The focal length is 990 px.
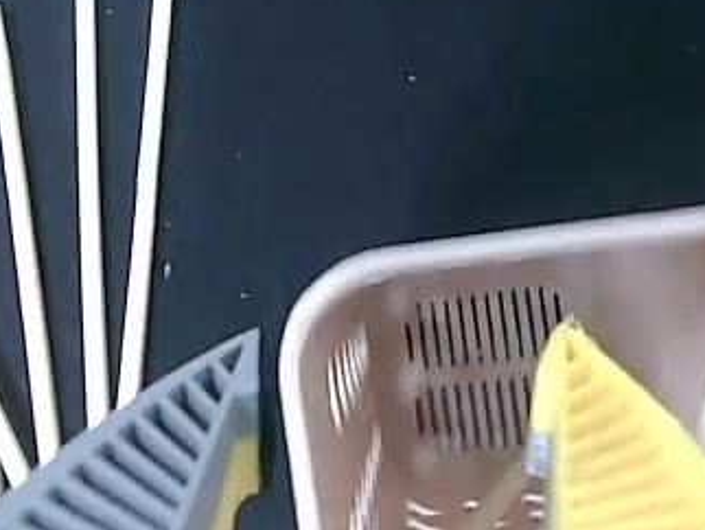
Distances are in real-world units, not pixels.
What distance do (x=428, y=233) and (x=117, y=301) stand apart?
0.10 meters

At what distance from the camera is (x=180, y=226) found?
12.46 inches

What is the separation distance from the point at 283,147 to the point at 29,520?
229 millimetres

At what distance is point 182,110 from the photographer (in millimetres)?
316

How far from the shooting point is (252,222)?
0.32 metres

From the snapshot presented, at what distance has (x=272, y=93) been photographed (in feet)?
1.03

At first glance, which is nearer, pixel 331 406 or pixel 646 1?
pixel 331 406

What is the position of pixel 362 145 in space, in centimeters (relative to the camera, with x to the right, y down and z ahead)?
(0.3, -3.8, 31.5)

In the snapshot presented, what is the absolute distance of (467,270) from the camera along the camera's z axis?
0.31m

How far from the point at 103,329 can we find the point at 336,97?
10.4 cm

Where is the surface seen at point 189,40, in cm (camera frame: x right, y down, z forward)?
(-5.2, -7.2, 31.5)

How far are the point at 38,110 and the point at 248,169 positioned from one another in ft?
0.23

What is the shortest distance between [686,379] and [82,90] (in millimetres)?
201

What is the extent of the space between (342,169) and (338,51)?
38mm

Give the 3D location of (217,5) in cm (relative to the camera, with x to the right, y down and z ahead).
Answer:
(-4.3, -8.3, 31.4)

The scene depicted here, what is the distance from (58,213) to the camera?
31.5cm

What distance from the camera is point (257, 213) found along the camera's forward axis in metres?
0.32

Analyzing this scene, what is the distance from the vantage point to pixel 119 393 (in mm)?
315

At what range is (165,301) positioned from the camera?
1.035ft

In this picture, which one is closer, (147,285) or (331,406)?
(331,406)
